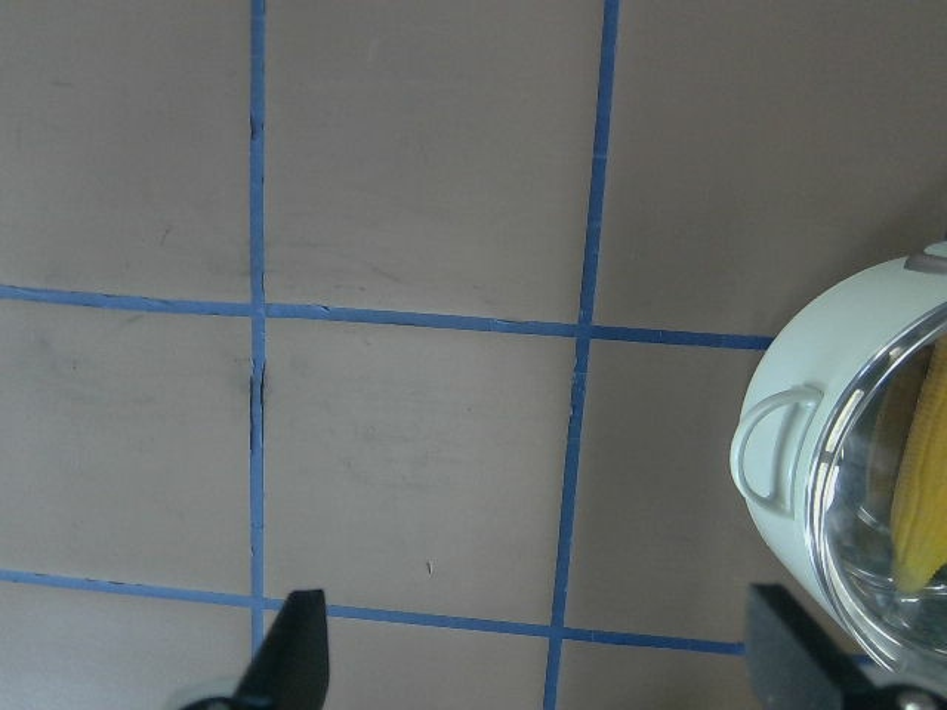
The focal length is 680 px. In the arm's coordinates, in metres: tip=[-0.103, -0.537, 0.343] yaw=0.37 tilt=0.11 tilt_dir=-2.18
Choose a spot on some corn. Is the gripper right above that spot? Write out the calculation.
Corn: at (919, 506)
Where the gripper would land: (536, 358)
Gap right in the picture ≈ 0.236 m
Gap up in the picture ≈ -0.080 m
Picture right, in the arm's axes = (cos(yaw), sin(yaw)) = (cos(0.37), sin(0.37)) = (0.932, 0.362)
Picture up, in the arm's axes = (-sin(yaw), cos(yaw)) = (-0.362, 0.932)
Move = gap right × picture right + gap up × picture up = 0.236 × (0.932, 0.362) + (-0.080) × (-0.362, 0.932) = (0.249, 0.011) m
Goal = tip + move = (-0.103, -0.537) + (0.249, 0.011) = (0.146, -0.526) m
Length of the move = √(0.249² + 0.011²) = 0.249 m
Lined up (within 0.02 m)? 0.249 ≥ 0.02, so no
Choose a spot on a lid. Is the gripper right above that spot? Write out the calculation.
Lid: at (876, 496)
Where the gripper would land: (536, 358)
Gap right in the picture ≈ 0.218 m
Gap up in the picture ≈ -0.080 m
Picture right, in the arm's axes = (cos(yaw), sin(yaw)) = (cos(0.37), sin(0.37)) = (0.932, 0.362)
Picture up, in the arm's axes = (-sin(yaw), cos(yaw)) = (-0.362, 0.932)
Move = gap right × picture right + gap up × picture up = 0.218 × (0.932, 0.362) + (-0.080) × (-0.362, 0.932) = (0.232, 0.004) m
Goal = tip + move = (-0.103, -0.537) + (0.232, 0.004) = (0.129, -0.533) m
Length of the move = √(0.232² + 0.004²) = 0.232 m
Lined up (within 0.02 m)? 0.232 ≥ 0.02, so no
